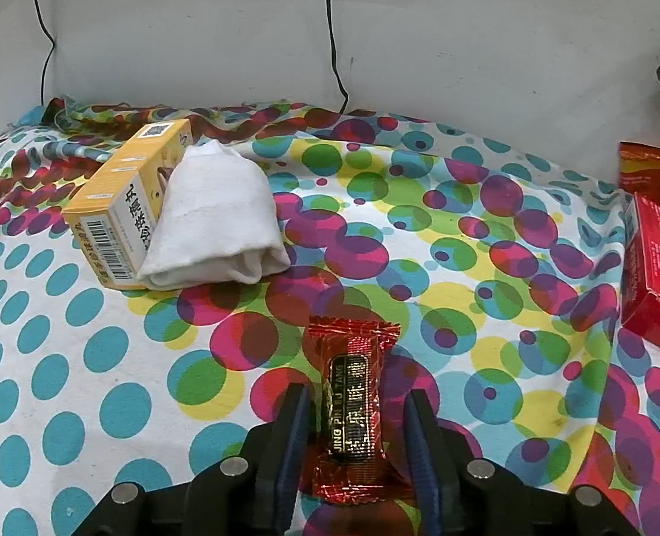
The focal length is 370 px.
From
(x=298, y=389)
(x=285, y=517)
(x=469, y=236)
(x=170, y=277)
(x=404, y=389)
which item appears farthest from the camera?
(x=469, y=236)

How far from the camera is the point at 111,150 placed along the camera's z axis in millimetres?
251

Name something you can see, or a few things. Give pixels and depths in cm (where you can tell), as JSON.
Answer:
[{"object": "red candy", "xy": [354, 408], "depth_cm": 10.6}, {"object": "rolled white sock", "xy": [213, 222], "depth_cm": 14.4}, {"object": "dotted cloth", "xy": [28, 408]}, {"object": "yellow box", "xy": [130, 204], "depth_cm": 14.4}]

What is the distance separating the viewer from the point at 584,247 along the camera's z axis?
0.187m

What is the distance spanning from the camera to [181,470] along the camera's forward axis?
0.107 m

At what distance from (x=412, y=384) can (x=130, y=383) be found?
0.374 ft

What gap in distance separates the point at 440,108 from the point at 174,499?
0.990 ft

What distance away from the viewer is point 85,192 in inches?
5.47

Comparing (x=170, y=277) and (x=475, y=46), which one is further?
(x=475, y=46)

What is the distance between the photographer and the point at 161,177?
0.164 metres

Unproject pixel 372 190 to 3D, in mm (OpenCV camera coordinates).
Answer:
(25, -47, 217)

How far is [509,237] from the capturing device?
7.53 inches

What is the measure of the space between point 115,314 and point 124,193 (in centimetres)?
5.7

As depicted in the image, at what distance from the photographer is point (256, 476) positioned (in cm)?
7.2

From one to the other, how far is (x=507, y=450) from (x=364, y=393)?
0.190 feet

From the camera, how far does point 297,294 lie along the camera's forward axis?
162 mm

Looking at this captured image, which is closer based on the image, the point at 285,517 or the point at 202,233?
the point at 285,517

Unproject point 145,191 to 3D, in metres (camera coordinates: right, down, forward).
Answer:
(-0.085, -0.037, 0.153)
